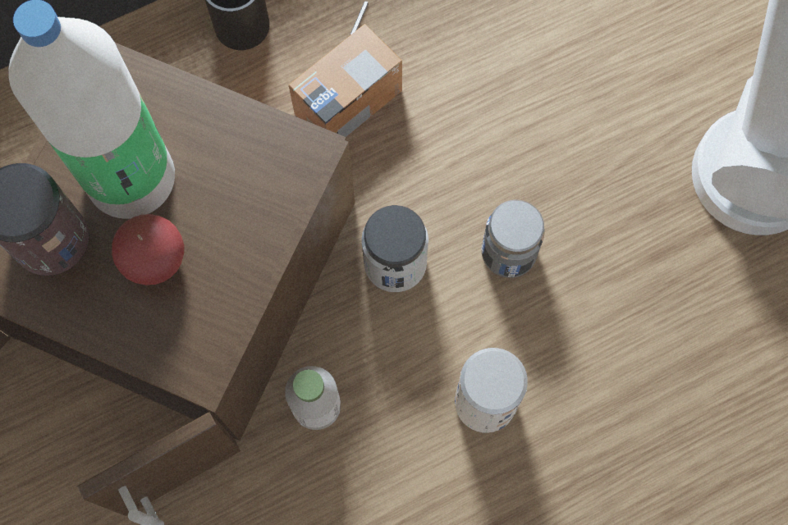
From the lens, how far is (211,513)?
3.953ft

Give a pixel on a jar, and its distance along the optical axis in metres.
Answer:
(512, 239), 1.194 metres

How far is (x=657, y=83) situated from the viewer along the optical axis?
135.0cm

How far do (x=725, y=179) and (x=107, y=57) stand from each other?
661 millimetres

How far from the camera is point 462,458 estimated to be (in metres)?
1.221

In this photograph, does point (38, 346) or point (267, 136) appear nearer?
point (267, 136)

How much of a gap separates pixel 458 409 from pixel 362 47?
0.414 metres

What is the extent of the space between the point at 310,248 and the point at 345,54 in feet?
0.794

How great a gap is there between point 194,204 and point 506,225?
32.1cm

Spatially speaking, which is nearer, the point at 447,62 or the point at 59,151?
the point at 59,151

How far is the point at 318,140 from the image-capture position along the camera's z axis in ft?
3.746

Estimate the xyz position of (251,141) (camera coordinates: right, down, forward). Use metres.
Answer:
(-0.141, -0.120, 1.142)

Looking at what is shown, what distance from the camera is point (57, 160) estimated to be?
1137 millimetres

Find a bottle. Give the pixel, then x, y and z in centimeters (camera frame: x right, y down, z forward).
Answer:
(313, 397), at (-7.9, 13.2, 112.6)

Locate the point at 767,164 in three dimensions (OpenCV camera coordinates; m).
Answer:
(0.378, -0.099, 1.163)

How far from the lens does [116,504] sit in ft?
3.705

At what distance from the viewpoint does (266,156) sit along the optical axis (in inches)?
44.77

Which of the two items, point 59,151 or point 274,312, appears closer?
point 59,151

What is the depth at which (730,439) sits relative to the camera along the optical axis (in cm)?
122.5
